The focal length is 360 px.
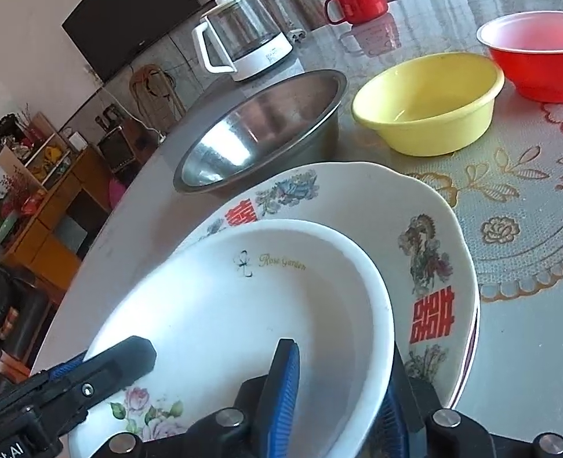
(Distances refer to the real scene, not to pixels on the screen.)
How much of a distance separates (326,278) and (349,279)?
0.015m

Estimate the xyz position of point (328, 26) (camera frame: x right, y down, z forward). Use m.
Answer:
(0.086, -0.436, 0.676)

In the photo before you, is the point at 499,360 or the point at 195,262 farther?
the point at 195,262

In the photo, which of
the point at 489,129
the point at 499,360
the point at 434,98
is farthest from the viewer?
the point at 434,98

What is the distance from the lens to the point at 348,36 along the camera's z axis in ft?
1.813

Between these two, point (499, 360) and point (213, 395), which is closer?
point (499, 360)

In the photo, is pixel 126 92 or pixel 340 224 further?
pixel 126 92

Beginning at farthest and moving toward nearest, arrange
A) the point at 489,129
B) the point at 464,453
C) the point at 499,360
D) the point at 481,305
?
1. the point at 489,129
2. the point at 481,305
3. the point at 499,360
4. the point at 464,453

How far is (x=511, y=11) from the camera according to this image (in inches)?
13.55

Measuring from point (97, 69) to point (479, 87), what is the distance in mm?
2549

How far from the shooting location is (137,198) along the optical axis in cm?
51.1

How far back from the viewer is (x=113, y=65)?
202.2cm

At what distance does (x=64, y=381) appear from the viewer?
0.115 m

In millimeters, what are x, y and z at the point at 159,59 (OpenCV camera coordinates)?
(-798, -1066, 1988)

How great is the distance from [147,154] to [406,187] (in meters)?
2.487

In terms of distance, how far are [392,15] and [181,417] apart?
2.137 ft

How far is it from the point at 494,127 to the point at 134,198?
0.484 m

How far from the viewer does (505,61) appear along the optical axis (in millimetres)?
192

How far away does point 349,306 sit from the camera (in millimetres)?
125

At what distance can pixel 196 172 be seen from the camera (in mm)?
312

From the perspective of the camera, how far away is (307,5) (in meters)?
1.543

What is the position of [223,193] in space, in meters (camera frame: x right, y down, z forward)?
(-0.043, -0.026, 0.261)

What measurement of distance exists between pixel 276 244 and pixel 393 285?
0.180 feet
